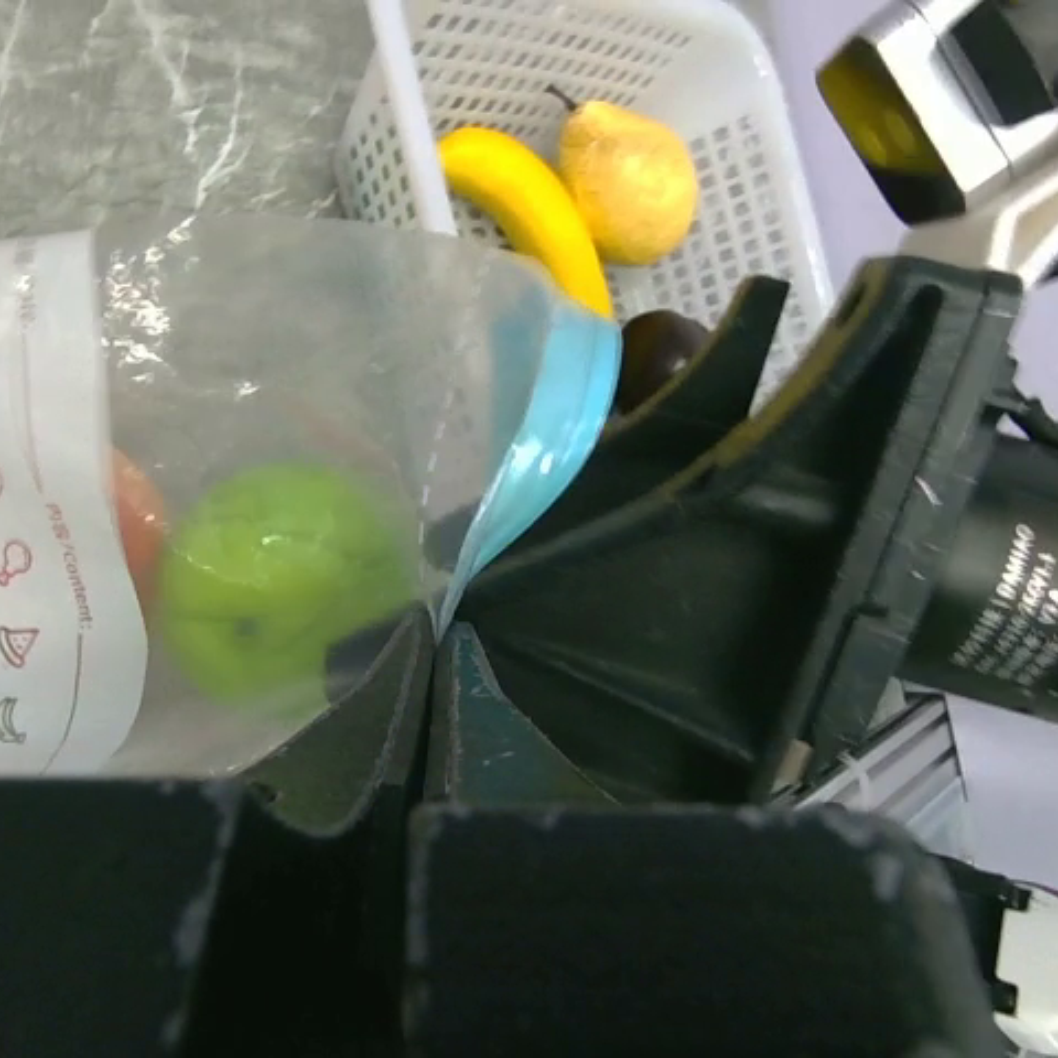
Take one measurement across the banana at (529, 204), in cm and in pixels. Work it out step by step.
Actual size ≈ 10.1 cm
Endpoints: (451, 132), (603, 273)
Size in the image = √((603 − 451)² + (273 − 132)²) = 207 px
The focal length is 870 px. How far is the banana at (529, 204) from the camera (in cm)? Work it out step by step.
Depth = focal length × actual size / size in the image = 870 × 10.1 / 207 = 42.4 cm
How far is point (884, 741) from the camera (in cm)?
65.1
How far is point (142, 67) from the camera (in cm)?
34.7
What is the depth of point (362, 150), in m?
0.359
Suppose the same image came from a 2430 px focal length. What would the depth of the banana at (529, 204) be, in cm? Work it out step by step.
Depth = focal length × actual size / size in the image = 2430 × 10.1 / 207 = 118.6 cm
